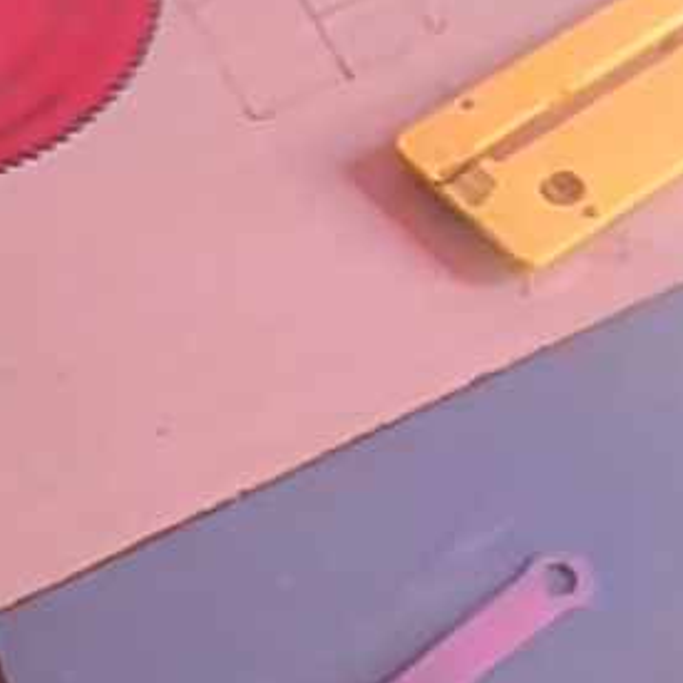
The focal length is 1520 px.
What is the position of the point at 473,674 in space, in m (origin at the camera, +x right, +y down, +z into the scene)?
(0.048, 0.124, 0.589)

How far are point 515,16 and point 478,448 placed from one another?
24.9 cm

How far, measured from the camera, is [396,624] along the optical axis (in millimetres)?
605

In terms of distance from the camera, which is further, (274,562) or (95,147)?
(95,147)

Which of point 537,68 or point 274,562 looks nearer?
point 274,562

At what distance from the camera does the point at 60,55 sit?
768mm

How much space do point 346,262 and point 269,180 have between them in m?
0.060

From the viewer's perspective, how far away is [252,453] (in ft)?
2.113

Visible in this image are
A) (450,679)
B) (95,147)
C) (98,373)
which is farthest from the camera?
(95,147)

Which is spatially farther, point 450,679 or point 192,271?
point 192,271

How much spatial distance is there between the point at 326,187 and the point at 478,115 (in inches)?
3.10

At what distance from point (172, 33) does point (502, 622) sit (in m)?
0.350

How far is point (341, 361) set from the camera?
669 mm

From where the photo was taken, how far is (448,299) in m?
0.687

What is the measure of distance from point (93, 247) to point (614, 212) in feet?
0.782

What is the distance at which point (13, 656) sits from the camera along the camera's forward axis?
599mm

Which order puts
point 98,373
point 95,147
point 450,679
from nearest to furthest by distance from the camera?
point 450,679
point 98,373
point 95,147

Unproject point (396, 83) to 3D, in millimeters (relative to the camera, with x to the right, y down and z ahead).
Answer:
(27, -129, 757)

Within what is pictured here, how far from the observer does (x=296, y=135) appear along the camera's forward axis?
0.740 meters

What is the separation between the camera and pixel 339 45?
773 mm

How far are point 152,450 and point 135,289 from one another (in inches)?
3.25

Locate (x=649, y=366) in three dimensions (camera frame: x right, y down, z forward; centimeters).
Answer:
(12.9, 1.0, 66.4)

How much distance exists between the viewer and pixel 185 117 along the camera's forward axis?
0.744 metres
